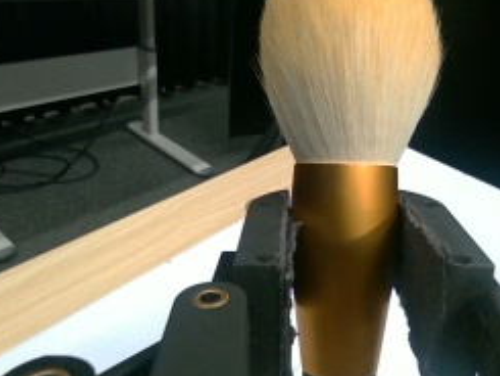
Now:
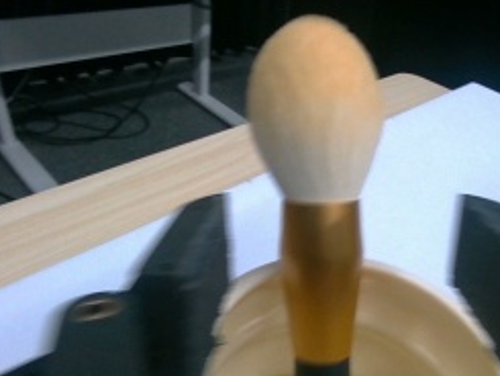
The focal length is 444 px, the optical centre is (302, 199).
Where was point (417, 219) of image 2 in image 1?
hidden
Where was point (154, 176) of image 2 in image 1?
[84, 259]
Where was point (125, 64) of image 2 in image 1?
[72, 105]
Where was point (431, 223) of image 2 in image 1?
hidden
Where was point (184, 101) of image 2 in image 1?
[135, 140]
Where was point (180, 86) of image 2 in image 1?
[130, 126]
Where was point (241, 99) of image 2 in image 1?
[192, 135]
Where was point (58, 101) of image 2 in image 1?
[2, 147]
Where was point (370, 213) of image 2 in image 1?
hidden
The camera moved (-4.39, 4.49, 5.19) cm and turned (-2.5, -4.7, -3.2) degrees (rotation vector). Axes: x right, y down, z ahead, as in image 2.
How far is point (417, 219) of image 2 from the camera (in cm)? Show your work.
Same point in image 1: hidden, so can't triangulate
Depth by eye ≈ 34.0 cm
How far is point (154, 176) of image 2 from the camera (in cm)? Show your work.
Same point in image 1: (84, 259)
Lens distortion: small
With the camera's turn undone = (84, 259) rotated by (2.5, 4.7, 3.2) degrees = (126, 227)
Disparity in y = 227 - 176 = 51 px
Pixels from centre = 227 - 199 = 28 px
Depth = (focal length * move down - pixels from centre * move ahead) / disparity = (444 * 4.49 - 28 * 5.19) / 51 = (1993.56 - 145.32) / 51 = 1848.24 / 51 = 36.2 cm
